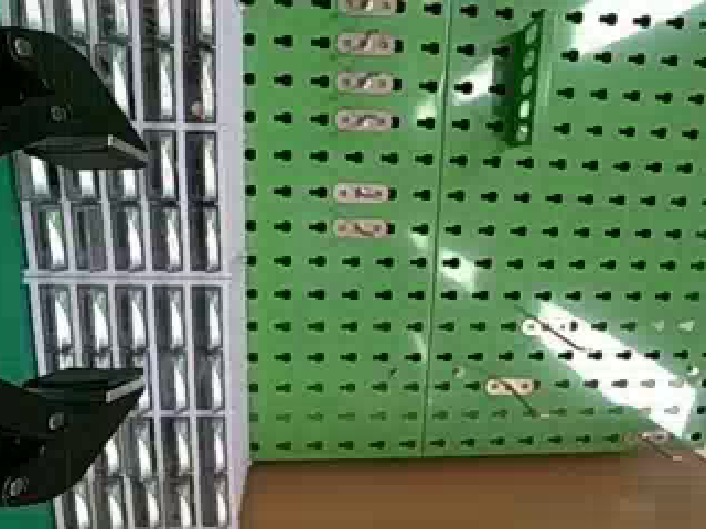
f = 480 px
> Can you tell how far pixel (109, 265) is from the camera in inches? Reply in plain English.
Estimated at 21.3 inches.
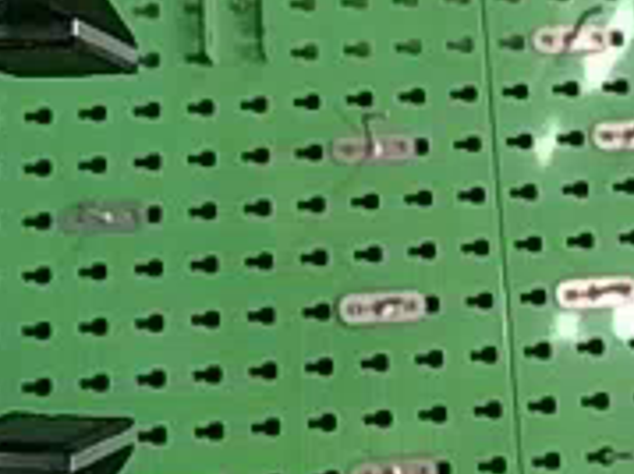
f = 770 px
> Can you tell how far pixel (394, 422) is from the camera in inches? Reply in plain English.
Estimated at 28.1 inches.
